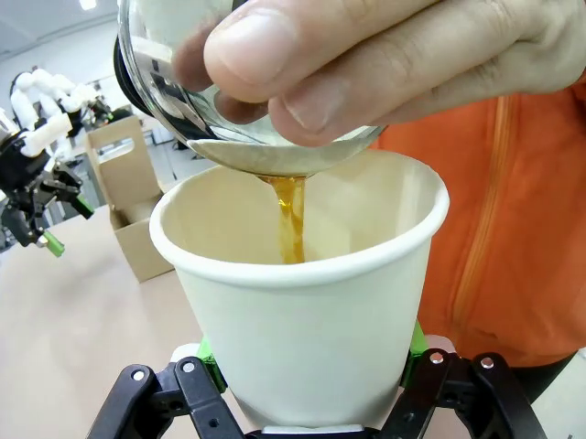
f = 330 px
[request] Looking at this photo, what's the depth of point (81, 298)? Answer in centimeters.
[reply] 43.5 cm
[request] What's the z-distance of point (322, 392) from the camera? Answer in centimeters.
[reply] 8.0 cm
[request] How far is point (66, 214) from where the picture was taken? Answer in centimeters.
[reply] 190.3 cm
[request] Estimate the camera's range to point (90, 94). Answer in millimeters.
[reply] 1783 mm
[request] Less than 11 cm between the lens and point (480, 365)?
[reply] yes
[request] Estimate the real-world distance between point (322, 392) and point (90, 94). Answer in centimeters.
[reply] 235.1 cm
